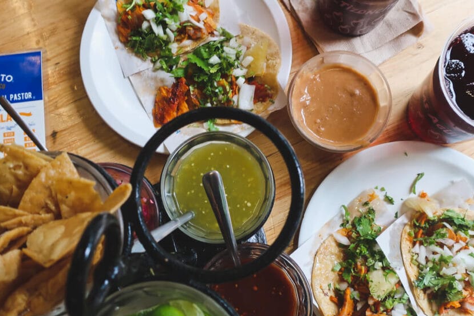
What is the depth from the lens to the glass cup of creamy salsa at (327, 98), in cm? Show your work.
Opposite edges: (287, 101), (392, 101)
Real span parallel to the image plane ≈ 9.4 cm
Span in pixels = 392 - 287 = 105 px
Focal length ≈ 560 px
Distance from the camera = focal length * real span / span in pixels = 560 * 9.4 / 105 = 50.1 cm
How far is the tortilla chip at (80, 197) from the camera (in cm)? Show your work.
Opposite edges: (57, 203), (99, 193)
Real span parallel to the image plane ≈ 2.6 cm
Span in pixels = sqrt((99 - 57)^2 + (203 - 193)^2) = 43 px
Distance from the camera = focal length * real span / span in pixels = 560 * 2.6 / 43 = 33.9 cm
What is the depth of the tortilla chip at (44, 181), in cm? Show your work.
Opposite edges: (66, 153), (36, 213)
Real span parallel to the image plane ≈ 4.3 cm
Span in pixels = sqrt((66 - 36)^2 + (213 - 153)^2) = 67 px
Distance from the camera = focal length * real span / span in pixels = 560 * 4.3 / 67 = 35.9 cm
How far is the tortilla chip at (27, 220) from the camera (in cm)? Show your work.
Opposite edges: (2, 222), (54, 219)
Real span parallel to the image plane ≈ 3.3 cm
Span in pixels = sqrt((54 - 2)^2 + (222 - 219)^2) = 52 px
Distance from the camera = focal length * real span / span in pixels = 560 * 3.3 / 52 = 35.5 cm
